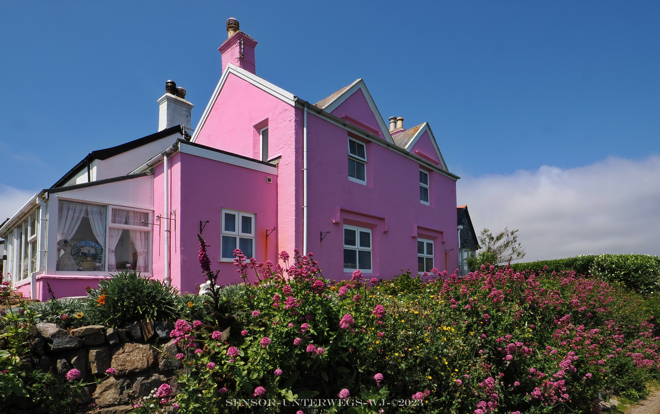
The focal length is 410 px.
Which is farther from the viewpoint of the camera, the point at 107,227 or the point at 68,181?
the point at 68,181

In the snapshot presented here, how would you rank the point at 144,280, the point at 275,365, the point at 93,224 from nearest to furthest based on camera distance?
1. the point at 275,365
2. the point at 144,280
3. the point at 93,224

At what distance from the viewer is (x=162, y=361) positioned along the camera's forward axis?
176 inches

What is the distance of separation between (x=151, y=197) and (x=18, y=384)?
7.13 m

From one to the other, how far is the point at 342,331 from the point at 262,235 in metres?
6.28

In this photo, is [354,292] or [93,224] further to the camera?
[93,224]

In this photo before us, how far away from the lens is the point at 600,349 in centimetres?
704

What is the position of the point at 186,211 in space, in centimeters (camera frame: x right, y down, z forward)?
(-309, 9, 888)

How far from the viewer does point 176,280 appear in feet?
28.4

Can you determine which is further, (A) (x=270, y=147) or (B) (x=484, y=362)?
(A) (x=270, y=147)

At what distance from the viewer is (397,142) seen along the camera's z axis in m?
15.8

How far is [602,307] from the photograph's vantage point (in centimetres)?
867

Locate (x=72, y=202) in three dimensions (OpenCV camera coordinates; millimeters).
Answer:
(-5538, -103, 8883)

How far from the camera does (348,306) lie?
4.73 meters

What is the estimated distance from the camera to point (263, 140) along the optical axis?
12.1 meters

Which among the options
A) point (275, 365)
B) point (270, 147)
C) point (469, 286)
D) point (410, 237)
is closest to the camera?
point (275, 365)

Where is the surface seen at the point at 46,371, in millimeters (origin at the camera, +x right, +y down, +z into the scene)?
(-2695, 1566, 3926)

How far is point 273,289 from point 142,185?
674cm

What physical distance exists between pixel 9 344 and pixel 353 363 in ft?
10.8

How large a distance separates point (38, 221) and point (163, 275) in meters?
3.08

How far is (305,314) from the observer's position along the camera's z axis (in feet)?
13.7

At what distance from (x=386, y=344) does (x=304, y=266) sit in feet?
4.12

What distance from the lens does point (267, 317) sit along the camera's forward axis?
14.1ft
